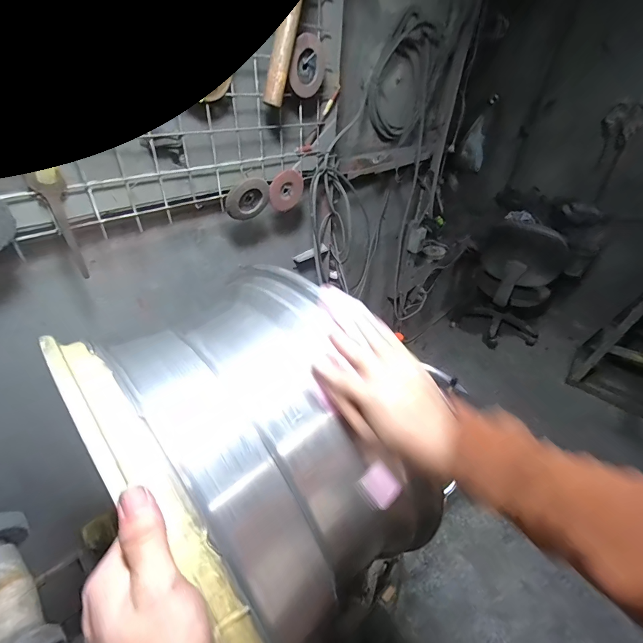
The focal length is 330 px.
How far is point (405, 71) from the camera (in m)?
0.969
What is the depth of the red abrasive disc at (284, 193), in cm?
72.5
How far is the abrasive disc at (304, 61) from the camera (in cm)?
62.9
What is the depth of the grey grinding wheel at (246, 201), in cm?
65.8
